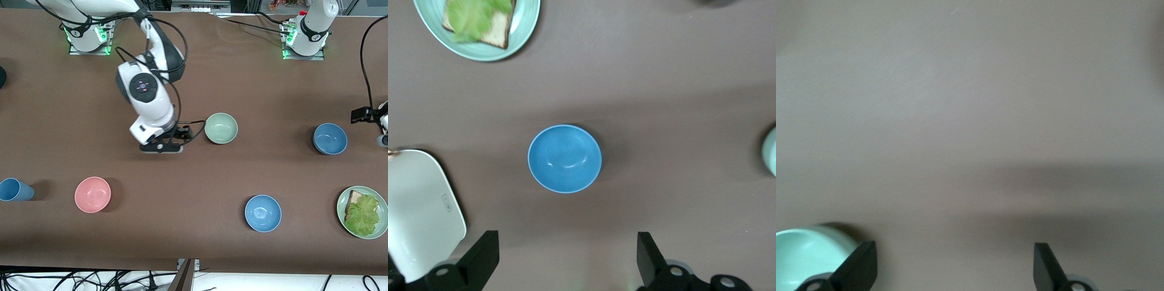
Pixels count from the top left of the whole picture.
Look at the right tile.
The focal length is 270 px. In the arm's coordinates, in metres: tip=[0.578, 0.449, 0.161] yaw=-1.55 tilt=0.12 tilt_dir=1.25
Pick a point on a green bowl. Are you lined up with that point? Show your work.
Green bowl: pixel (798, 258)
Going straight down, the gripper lands at: (981, 189)
Gap right in the image ≈ -0.228 m
Gap up in the image ≈ -0.084 m
Image right, in the arm's axes = (cos(yaw), sin(yaw)) = (cos(-1.55), sin(-1.55)) = (0.021, -1.000)
Image up, in the arm's axes = (-sin(yaw), cos(yaw)) = (1.000, 0.021)
Move = gap right × image right + gap up × image up = -0.228 × (0.021, -1.000) + (-0.084) × (1.000, 0.021) = (-0.089, 0.226) m
New position = tip + move = (0.578, 0.449) + (-0.089, 0.226) = (0.489, 0.675) m
Distance to move = √((-0.089)² + 0.226²) = 0.243 m
Lined up (within 0.02 m)? 0.243 ≥ 0.02, so no
